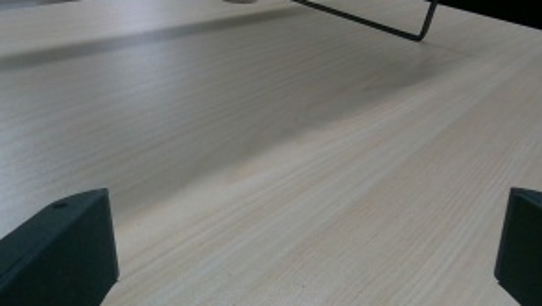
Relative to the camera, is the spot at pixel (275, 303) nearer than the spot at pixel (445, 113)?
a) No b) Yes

b

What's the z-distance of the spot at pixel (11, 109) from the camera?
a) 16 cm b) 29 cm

b

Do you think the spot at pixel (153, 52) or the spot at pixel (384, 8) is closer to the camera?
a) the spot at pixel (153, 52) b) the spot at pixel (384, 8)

a

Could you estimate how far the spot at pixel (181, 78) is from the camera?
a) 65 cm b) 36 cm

b

